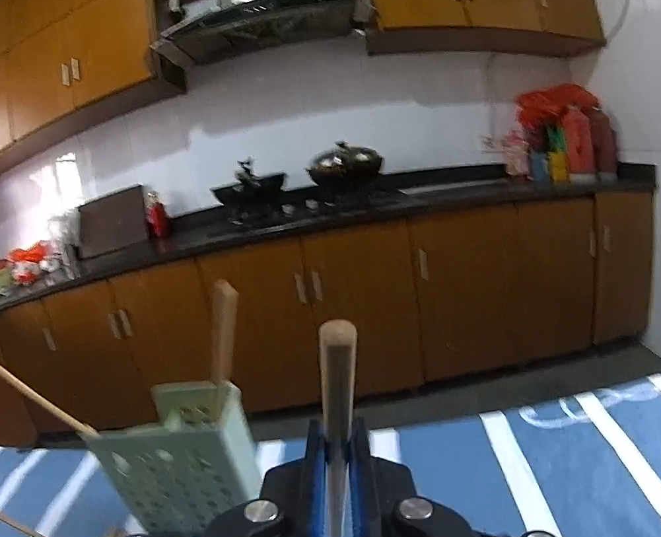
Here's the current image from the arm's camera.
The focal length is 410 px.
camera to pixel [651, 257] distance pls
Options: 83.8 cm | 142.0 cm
142.0 cm
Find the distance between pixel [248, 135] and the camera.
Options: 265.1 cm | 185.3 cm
185.3 cm
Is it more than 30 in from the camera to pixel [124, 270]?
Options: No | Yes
Yes
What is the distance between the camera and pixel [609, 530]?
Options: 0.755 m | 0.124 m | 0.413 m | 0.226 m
0.226 m
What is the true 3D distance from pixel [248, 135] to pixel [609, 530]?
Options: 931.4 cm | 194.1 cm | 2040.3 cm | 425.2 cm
194.1 cm
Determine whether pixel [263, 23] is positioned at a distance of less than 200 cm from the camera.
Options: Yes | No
Yes
